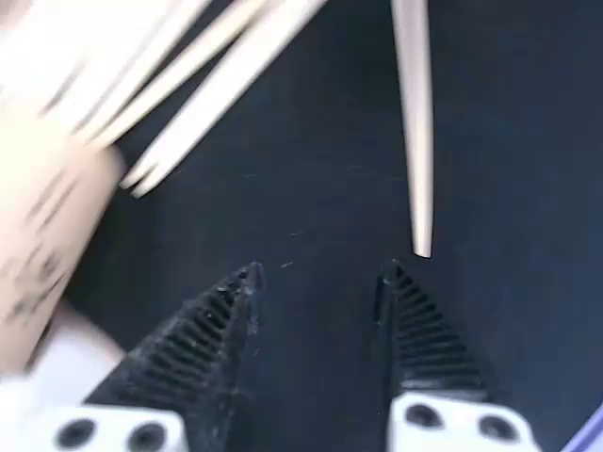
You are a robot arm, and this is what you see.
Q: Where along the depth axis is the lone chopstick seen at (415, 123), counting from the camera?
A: 0.241 m
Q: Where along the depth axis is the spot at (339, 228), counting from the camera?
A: 0.241 m
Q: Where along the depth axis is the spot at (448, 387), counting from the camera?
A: 0.086 m
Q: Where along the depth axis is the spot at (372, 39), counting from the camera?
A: 0.224 m
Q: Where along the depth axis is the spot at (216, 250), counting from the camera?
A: 0.224 m
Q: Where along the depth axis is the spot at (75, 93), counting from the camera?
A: 0.191 m
